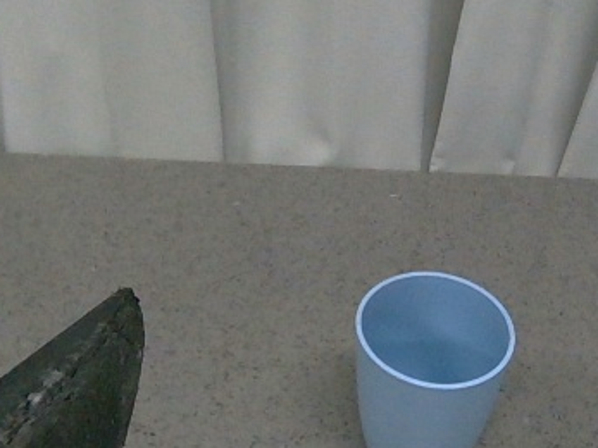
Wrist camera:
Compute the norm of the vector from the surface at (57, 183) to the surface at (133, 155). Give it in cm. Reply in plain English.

The surface at (57, 183) and the surface at (133, 155) are 7.5 cm apart.

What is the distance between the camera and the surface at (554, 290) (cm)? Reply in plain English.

The z-distance from the camera to the surface at (554, 290) is 51.9 cm.

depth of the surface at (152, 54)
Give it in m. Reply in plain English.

From where the picture was taken, the surface at (152, 54) is about 0.608 m away.

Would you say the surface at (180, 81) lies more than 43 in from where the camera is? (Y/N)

N

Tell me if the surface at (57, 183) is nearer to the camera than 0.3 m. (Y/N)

N

